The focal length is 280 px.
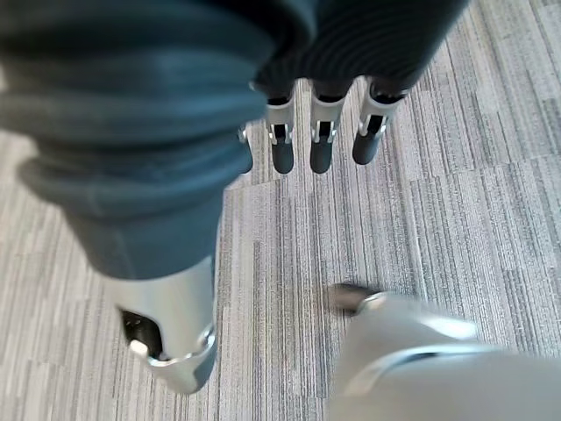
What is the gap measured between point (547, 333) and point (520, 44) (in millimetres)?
590

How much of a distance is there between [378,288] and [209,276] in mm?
599

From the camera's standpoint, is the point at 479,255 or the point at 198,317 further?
the point at 479,255

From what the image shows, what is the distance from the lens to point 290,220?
2.341 ft

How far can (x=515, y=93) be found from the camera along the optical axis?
1.873 feet

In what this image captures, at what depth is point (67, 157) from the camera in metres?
0.042

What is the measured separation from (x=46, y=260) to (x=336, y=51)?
59.41 inches

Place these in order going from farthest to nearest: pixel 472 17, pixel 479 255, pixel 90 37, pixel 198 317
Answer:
pixel 472 17, pixel 479 255, pixel 198 317, pixel 90 37

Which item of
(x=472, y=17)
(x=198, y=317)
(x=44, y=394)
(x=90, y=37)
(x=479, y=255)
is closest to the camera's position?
(x=90, y=37)

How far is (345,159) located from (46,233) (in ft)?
4.314

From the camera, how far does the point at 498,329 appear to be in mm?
504

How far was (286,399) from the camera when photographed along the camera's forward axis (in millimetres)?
625

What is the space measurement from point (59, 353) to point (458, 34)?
5.121 ft

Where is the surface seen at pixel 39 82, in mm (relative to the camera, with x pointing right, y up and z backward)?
(-28, 17, -33)

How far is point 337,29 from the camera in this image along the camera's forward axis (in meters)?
0.050

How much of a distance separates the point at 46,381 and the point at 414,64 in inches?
55.48

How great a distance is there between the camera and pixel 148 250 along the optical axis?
5.3 centimetres

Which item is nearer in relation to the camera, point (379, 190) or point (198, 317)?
point (198, 317)

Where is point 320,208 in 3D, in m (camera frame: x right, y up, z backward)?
(0.131, 0.044, -0.687)

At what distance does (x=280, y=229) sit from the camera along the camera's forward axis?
0.721 metres

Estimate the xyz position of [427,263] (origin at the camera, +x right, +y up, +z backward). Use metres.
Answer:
(0.327, -0.077, -0.571)

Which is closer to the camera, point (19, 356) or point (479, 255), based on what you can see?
point (479, 255)

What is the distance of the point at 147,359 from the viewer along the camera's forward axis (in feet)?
0.234
